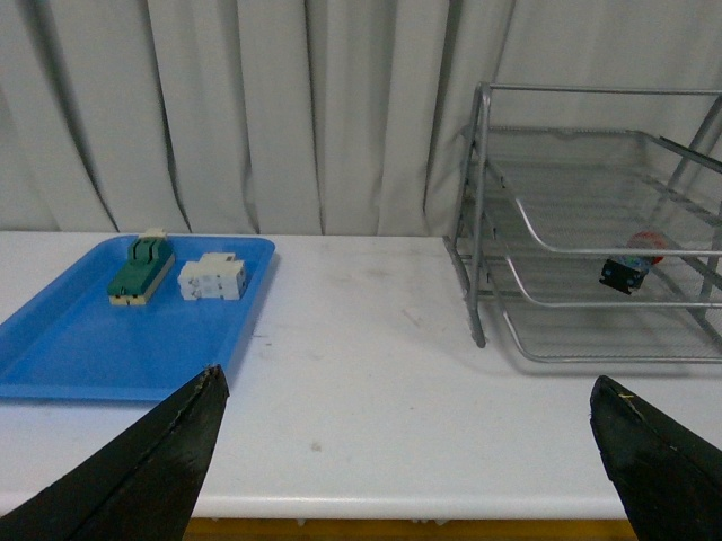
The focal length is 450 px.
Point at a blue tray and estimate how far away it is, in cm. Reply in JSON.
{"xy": [68, 338], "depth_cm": 52.9}
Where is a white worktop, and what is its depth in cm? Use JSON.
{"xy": [361, 372], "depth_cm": 48.5}
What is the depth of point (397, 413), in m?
0.436
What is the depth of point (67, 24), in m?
0.582
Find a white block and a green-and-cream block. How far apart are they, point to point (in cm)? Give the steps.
White block: pixel (212, 277), depth ~ 58.3 cm
Green-and-cream block: pixel (140, 268), depth ~ 60.7 cm
Gap in the image plane ~ 10.7 cm
Depth gap = 60.7 - 58.3 = 2.4 cm
Straight-line distance = sqrt(gap in the image plane**2 + depth gap**2) = sqrt(10.7**2 + 2.4**2) = 11.0 cm
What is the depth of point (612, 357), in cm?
49.0
